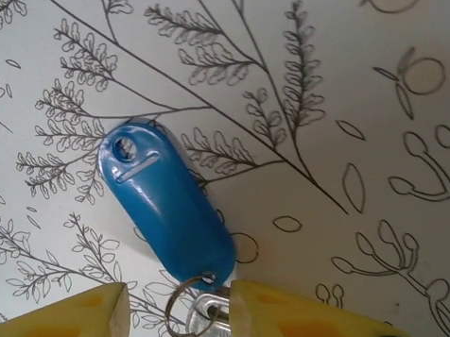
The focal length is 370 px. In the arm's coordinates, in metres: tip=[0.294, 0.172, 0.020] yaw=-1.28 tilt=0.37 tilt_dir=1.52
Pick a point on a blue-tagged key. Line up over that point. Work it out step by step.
Blue-tagged key: at (167, 210)
Spot straight below the gripper: (188, 281)
Gap right in the image ~ -0.005 m
Gap up in the image ~ 0.021 m
Image right, in the arm's axes = (cos(yaw), sin(yaw)) = (cos(-1.28), sin(-1.28)) = (0.287, -0.958)
Image up, in the arm's axes = (-sin(yaw), cos(yaw)) = (0.958, 0.287)
Move = gap right * image right + gap up * image up = -0.005 * (0.287, -0.958) + 0.021 * (0.958, 0.287) = (0.019, 0.011) m
New position = tip + move = (0.294, 0.172) + (0.019, 0.011) = (0.313, 0.183) m
Length of the move = sqrt(0.019**2 + 0.011**2) = 0.022 m
Already lined up (within 0.02 m)? 0.022 >= 0.02, so no
